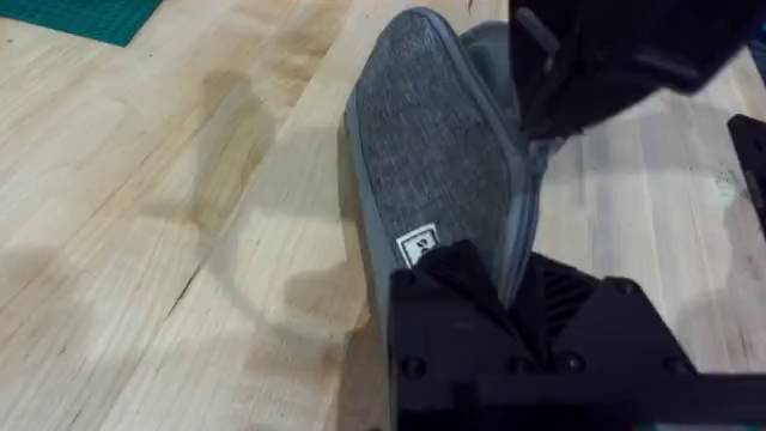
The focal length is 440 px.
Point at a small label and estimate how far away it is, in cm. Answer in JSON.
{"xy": [419, 241], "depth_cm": 20.0}
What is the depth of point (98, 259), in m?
0.23
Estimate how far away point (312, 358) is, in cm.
22.1
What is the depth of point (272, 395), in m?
0.21
